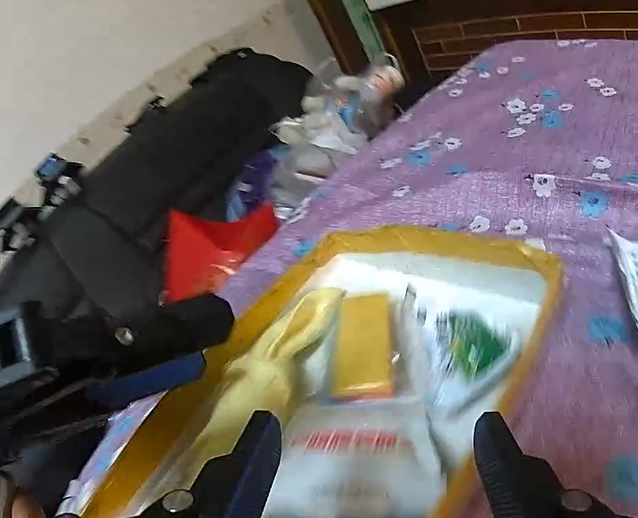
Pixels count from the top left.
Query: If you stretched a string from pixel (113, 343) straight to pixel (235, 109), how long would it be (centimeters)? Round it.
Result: 126cm
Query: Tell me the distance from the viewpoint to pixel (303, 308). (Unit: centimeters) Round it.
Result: 28cm
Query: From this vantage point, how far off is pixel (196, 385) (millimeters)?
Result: 265mm
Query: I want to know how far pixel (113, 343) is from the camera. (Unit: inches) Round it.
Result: 4in
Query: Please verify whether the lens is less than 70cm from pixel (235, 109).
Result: no
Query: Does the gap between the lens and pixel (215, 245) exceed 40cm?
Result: yes
